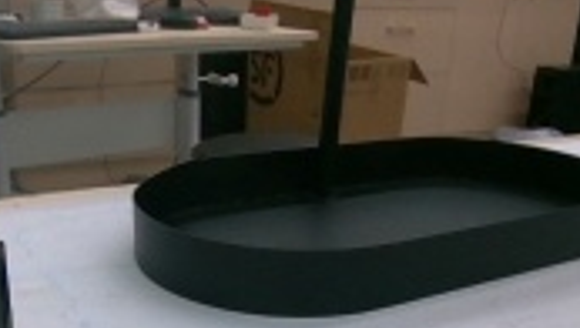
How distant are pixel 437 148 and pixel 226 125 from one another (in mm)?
1979

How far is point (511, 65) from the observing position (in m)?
3.066

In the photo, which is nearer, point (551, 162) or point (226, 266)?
point (226, 266)

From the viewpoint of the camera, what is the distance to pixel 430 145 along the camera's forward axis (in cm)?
51.7

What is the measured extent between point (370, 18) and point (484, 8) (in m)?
0.519

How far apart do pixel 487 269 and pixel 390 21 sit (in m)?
2.477

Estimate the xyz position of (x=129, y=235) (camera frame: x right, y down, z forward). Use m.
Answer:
(-0.091, 0.041, 0.401)

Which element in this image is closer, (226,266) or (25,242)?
(226,266)

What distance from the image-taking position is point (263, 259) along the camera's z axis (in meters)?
0.302

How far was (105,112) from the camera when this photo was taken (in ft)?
6.938

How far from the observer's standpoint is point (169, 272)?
32.3 centimetres

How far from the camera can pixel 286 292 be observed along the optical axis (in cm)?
30.5

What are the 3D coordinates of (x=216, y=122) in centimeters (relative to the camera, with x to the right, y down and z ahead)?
(-25.3, -13.6, 247.3)

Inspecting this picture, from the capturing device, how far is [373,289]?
0.316m

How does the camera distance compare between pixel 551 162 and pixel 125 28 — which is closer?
pixel 551 162

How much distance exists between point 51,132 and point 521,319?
6.310ft

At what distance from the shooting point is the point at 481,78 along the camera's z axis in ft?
9.875
